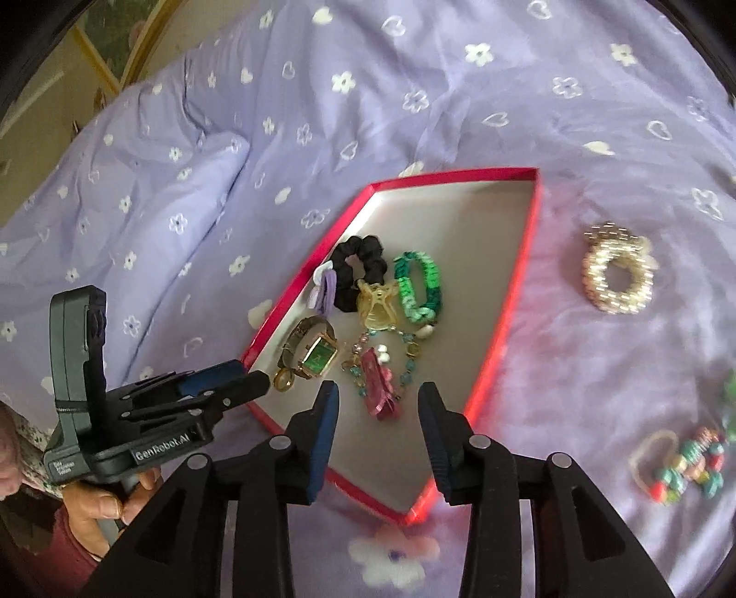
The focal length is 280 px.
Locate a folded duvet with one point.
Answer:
(138,207)

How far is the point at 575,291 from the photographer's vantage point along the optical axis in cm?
15.7

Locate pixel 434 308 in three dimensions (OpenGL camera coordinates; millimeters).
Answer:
(42, 5, -195)

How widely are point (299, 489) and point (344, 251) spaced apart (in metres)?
0.24

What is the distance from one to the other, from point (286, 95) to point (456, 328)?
1.879 feet

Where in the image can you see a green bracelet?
(421, 288)

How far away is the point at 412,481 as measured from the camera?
0.14 meters

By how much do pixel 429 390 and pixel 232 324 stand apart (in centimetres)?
28.6

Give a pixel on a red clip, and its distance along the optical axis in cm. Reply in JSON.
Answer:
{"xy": [379, 386], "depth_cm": 17.7}

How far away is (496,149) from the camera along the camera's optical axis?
26.7 cm

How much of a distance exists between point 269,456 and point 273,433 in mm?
130

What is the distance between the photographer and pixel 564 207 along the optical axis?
19.5 cm

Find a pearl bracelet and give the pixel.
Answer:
(616, 276)

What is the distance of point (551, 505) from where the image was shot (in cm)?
5.3

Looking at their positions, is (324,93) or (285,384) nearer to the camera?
(285,384)

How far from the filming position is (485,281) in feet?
0.64

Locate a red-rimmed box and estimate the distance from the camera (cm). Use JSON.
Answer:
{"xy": [468, 307], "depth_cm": 19.1}

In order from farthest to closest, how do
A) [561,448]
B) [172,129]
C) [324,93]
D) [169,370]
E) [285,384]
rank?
[172,129]
[324,93]
[169,370]
[285,384]
[561,448]

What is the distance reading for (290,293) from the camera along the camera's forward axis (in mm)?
281

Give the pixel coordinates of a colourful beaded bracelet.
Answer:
(685, 464)

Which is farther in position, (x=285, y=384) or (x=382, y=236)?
(x=382, y=236)

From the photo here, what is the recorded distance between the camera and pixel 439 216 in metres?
0.27

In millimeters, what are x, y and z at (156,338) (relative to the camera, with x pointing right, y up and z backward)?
(-408, -44, -415)
